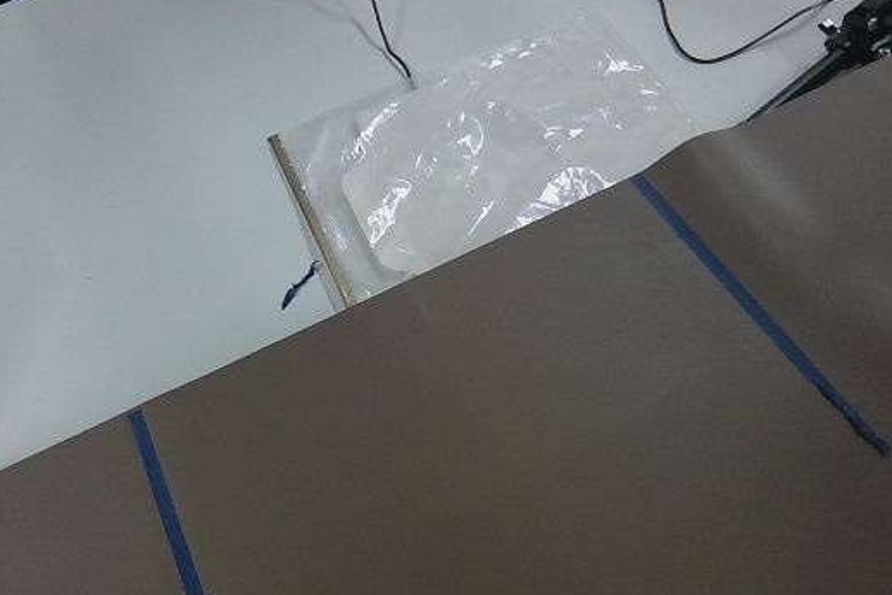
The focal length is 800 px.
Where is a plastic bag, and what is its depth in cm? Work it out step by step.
Pixel: (406, 178)
Endpoints: (307, 222), (646, 70)
Size in pixels = √((646 − 307)² + (222 − 70)²) = 372 px
True size ≈ 37.1 cm
Depth = focal length × true size / size in pixels = 800 × 37.1 / 372 = 79.8 cm
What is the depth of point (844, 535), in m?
0.457
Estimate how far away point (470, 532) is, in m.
0.489
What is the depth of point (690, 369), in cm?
52.0
